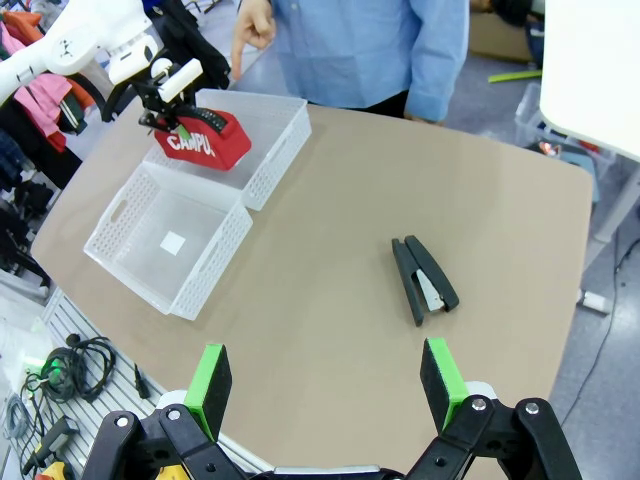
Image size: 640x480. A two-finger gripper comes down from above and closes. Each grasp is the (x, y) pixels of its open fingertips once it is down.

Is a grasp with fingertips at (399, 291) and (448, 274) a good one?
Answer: Yes

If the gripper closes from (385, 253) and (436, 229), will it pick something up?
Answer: No

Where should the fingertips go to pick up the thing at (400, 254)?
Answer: [[396, 288], [448, 272]]

